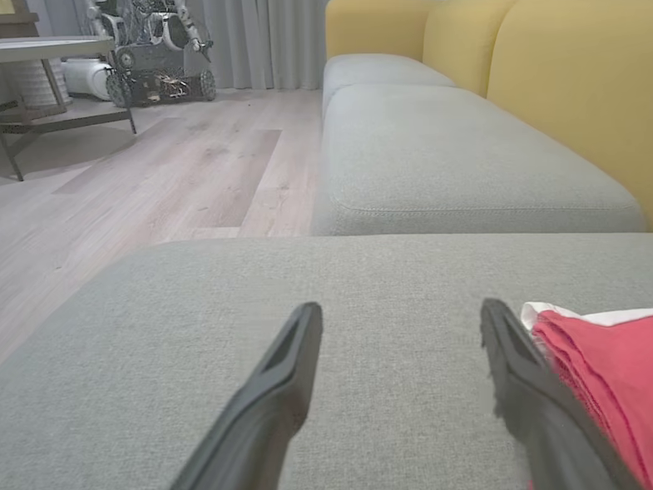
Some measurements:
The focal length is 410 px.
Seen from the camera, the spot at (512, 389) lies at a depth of 7 centimeters.
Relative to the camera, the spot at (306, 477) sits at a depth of 21 centimeters.
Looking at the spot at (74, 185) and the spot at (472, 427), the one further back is the spot at (74, 185).
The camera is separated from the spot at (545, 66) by 106 centimeters.
